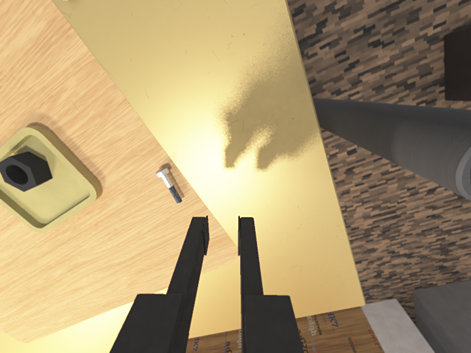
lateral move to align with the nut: left: 21.9 cm
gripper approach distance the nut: 7.5 cm
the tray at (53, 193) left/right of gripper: left
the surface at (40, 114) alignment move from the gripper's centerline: left: 20.7 cm; up: 7.5 cm
